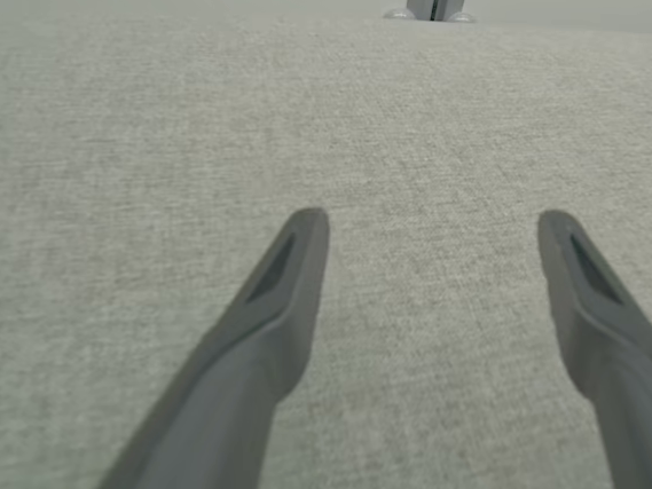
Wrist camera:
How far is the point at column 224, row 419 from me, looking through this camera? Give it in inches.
2.9 inches
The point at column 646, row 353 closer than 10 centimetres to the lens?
yes
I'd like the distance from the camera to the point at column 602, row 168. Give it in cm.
17.7 centimetres
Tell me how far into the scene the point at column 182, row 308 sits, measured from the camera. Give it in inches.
5.3 inches
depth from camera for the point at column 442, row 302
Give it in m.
0.136 metres
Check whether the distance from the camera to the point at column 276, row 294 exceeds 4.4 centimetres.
yes
